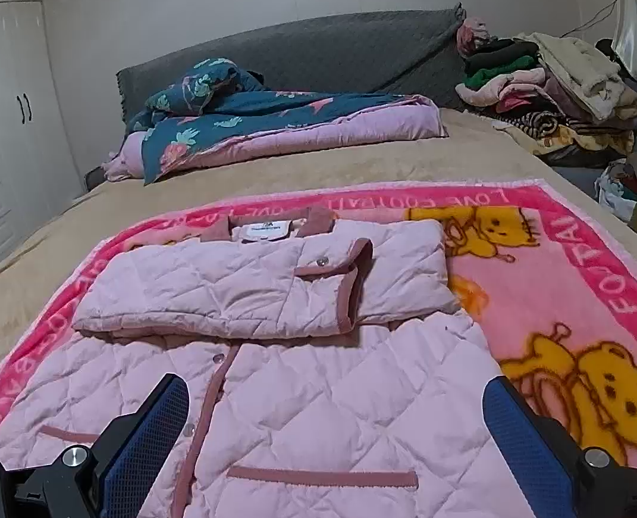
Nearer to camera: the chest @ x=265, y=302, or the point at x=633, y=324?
Not visible
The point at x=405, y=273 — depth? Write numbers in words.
Forty-two centimetres
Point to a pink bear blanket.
x=630, y=305
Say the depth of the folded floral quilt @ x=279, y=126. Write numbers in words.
One hundred thirty-five centimetres
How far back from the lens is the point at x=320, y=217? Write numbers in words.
Sixty-one centimetres
